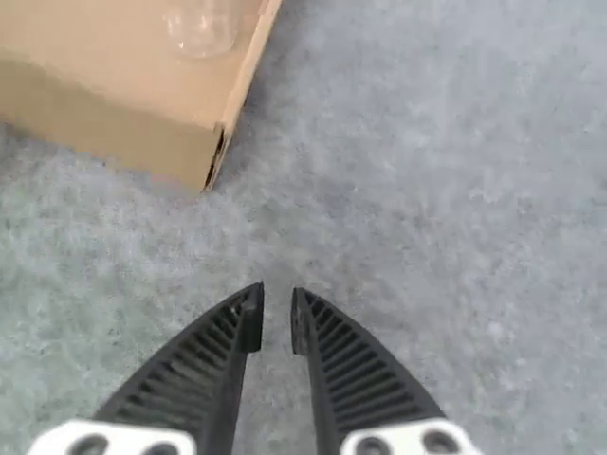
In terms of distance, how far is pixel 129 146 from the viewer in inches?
6.66

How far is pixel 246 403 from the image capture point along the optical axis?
167 mm

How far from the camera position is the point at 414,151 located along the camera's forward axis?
0.775ft

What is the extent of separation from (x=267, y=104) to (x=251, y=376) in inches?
5.13

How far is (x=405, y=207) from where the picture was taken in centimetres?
22.1

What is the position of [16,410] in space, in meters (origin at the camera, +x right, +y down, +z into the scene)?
(-0.099, 0.061, 0.143)

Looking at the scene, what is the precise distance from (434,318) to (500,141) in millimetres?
125

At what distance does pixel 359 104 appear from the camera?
0.235 m

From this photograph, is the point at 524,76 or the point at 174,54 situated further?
the point at 524,76

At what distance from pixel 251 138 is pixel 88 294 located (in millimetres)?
99

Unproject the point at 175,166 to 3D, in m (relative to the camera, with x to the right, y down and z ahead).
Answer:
(-0.055, -0.025, 0.175)

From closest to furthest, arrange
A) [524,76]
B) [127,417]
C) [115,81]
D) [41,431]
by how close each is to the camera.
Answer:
[127,417] < [41,431] < [115,81] < [524,76]

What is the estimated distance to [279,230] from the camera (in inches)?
7.67

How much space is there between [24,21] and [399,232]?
7.90 inches

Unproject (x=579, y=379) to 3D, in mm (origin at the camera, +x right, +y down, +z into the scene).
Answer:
(137, 78, 220)

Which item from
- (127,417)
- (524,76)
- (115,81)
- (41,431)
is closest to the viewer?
(127,417)

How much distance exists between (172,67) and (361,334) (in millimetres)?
165

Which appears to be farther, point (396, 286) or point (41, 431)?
point (396, 286)

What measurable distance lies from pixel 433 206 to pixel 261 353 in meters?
0.118

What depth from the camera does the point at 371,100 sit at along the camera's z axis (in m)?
0.239

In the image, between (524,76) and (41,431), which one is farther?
(524,76)

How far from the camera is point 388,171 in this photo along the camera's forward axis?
225mm

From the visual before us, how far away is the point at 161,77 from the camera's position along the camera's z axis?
204mm
